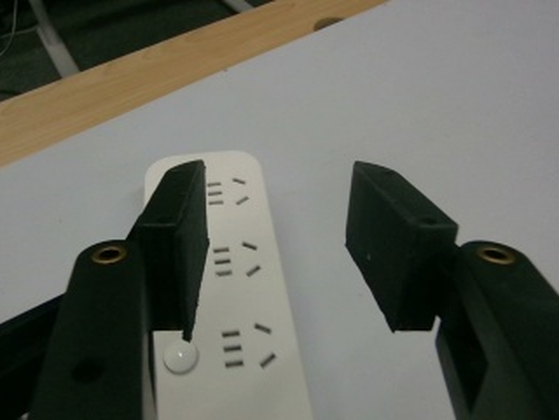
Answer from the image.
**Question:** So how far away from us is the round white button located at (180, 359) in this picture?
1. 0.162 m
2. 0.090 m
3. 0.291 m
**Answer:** 1

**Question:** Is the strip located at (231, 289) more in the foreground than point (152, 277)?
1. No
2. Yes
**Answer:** 1

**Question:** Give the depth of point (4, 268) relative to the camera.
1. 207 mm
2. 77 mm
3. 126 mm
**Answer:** 1

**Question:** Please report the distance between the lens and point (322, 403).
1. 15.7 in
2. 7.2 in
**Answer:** 2

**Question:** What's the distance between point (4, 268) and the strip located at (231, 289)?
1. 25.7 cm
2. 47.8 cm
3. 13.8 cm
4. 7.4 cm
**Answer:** 3

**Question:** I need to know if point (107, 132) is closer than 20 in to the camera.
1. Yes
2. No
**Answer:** 1

